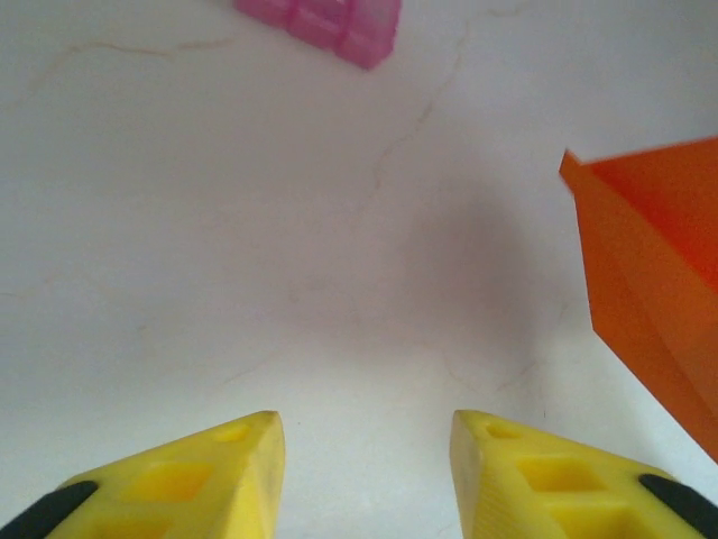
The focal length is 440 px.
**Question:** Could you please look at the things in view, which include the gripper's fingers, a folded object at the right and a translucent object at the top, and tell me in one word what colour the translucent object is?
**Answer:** Pink

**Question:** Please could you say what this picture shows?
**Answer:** It shows two yellow gripper fingers over a pale, veined surface, with an orange folded object at the right and part of a pink ridged object at the top.

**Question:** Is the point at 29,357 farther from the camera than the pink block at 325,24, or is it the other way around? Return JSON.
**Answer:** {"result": "pink block at 325,24"}

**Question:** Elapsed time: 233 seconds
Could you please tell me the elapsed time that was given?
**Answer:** 233 seconds

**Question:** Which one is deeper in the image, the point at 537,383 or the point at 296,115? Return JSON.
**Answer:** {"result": "point at 537,383"}

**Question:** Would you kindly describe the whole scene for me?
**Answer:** A pale surface with faint, vein-like brownish lines fills most of the view. An orange, folded-looking object with an open top is partly visible at the right, and part of a translucent pink, ridged object shows at the top. Two yellow gripper fingers reach in from the bottom corners.

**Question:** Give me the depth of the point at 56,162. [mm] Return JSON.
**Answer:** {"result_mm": 192}

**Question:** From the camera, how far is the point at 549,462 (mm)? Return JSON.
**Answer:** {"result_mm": 70}

